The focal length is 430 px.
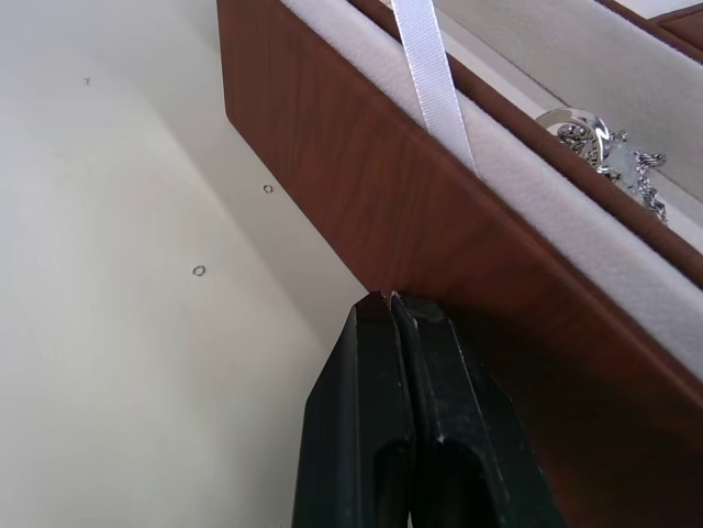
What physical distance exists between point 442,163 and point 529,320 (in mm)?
31

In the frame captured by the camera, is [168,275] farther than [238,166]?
No

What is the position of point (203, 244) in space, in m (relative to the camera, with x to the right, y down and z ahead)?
(-0.040, -0.005, 0.117)

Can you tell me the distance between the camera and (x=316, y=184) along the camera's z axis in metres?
0.115

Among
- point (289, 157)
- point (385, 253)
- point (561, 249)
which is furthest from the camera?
point (289, 157)

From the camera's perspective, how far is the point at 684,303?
0.062 metres

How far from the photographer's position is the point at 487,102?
76mm

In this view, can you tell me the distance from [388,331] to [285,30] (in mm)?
73

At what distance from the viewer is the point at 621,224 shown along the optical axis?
0.220 feet

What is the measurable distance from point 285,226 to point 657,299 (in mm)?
90

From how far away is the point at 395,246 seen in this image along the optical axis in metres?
0.095

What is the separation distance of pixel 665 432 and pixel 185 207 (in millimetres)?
118

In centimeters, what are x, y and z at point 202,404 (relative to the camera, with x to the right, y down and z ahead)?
(-3.2, 3.0, 9.3)

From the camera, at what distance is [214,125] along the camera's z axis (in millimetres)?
143

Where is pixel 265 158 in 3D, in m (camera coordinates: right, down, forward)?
(-0.027, -0.032, 0.134)

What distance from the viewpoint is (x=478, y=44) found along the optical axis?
0.191m

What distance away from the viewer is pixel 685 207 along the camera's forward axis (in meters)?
0.151

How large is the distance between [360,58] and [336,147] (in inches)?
0.80

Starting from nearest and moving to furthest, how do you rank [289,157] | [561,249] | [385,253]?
[561,249]
[385,253]
[289,157]

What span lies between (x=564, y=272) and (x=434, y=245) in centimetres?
2.4

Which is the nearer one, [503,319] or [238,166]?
[503,319]

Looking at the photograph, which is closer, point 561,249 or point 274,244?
point 561,249

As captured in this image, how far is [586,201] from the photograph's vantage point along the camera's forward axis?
2.67 inches
